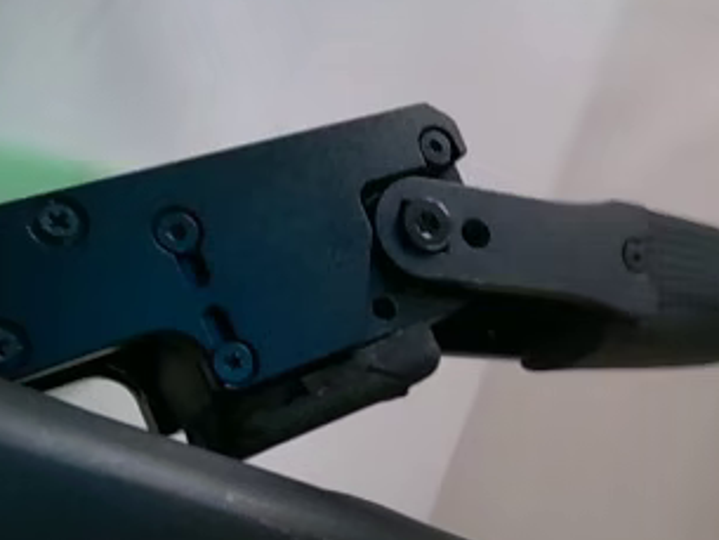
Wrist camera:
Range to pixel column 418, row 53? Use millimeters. 486 mm or so.
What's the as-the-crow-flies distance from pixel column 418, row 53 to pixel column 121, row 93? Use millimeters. Estimated: 212 mm.
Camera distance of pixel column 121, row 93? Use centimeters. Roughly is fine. 31 cm, roughly.
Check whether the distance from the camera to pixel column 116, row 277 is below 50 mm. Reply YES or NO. NO
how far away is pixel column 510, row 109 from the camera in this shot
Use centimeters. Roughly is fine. Roughly 62 cm.
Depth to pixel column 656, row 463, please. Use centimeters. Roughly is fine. I'd estimate 73 cm.
